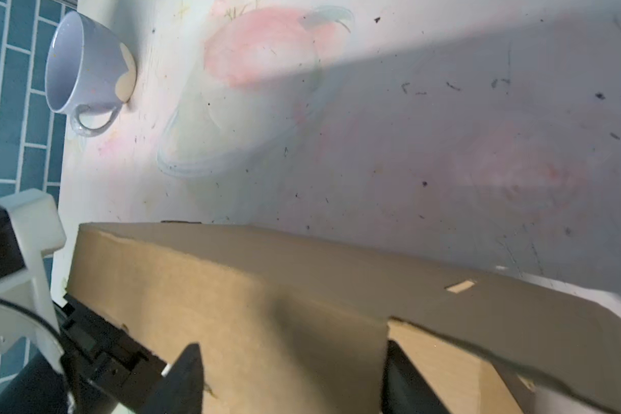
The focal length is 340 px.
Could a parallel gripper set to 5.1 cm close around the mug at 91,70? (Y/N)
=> N
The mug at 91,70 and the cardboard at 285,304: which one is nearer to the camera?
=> the cardboard
